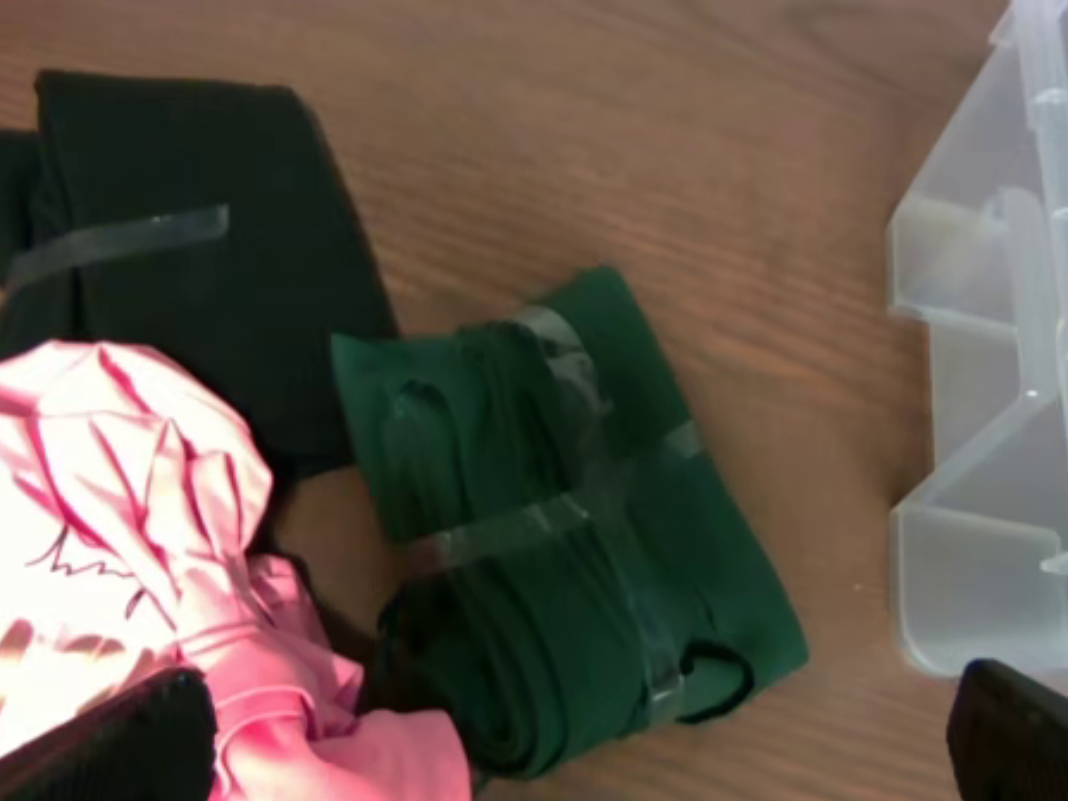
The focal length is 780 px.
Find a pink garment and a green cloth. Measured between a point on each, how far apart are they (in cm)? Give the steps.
Pink garment: at (53, 575), depth ≈ 23.4 cm
Green cloth: at (516, 647), depth ≈ 24.1 cm
Difference in the image plane ≈ 14.3 cm
Depth difference = 24.1 − 23.4 = 0.7 cm
Distance = √(difference in the image plane² + depth difference²) = √(14.3² + 0.7²) = 14.3 cm
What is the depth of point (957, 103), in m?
0.443
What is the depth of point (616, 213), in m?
0.377
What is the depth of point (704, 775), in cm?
28.2
